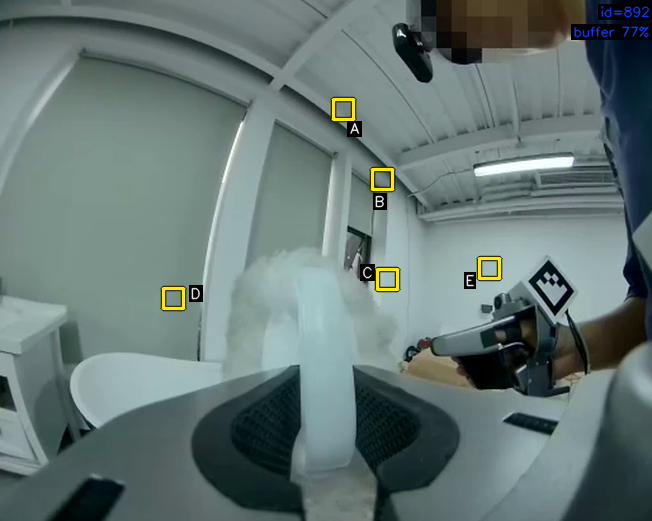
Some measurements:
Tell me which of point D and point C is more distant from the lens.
Point C.

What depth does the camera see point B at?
Roughly 240 centimetres.

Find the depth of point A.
Roughly 158 centimetres.

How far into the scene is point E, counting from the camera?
Roughly 258 centimetres.

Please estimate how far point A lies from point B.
Roughly 106 centimetres.

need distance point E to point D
Roughly 390 centimetres.

